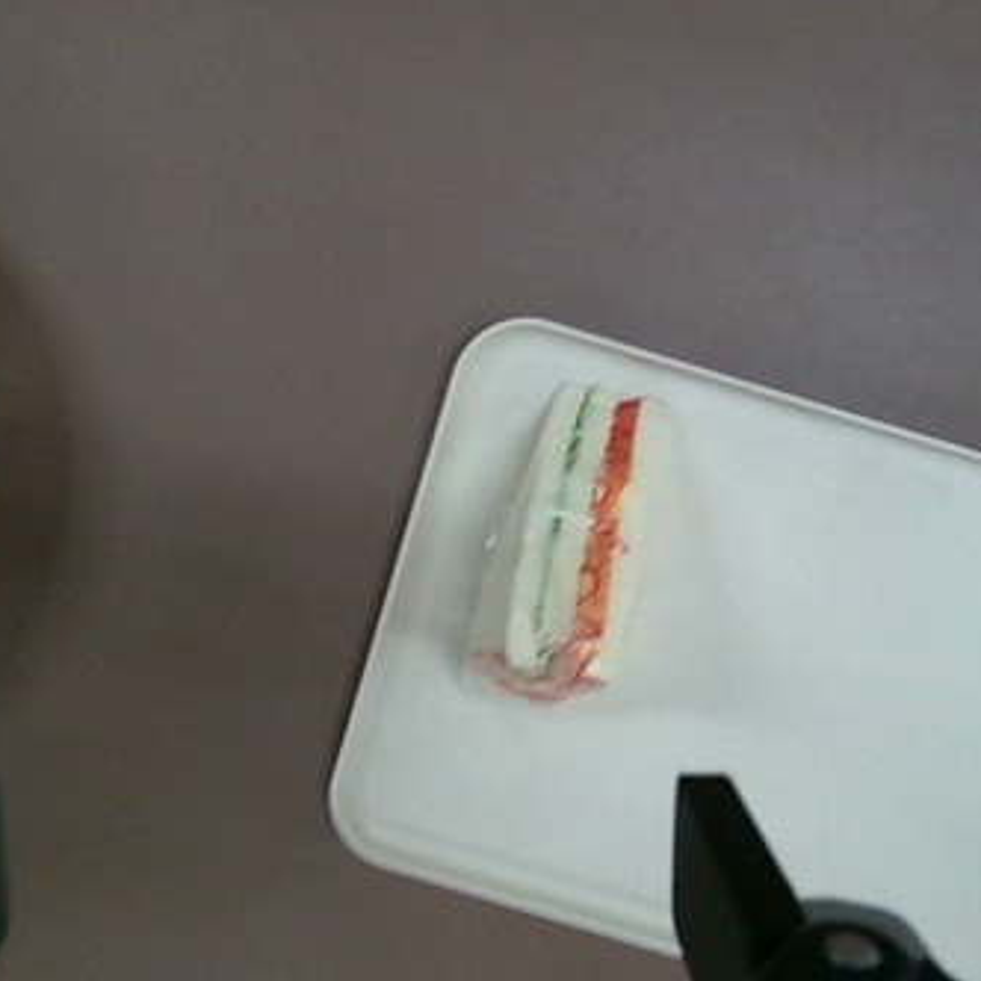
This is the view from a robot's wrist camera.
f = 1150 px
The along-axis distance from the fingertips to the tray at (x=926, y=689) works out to 0.348 meters.
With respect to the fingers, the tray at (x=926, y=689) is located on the right.
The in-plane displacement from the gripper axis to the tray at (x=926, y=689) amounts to 0.217 meters to the right and 0.138 meters down.
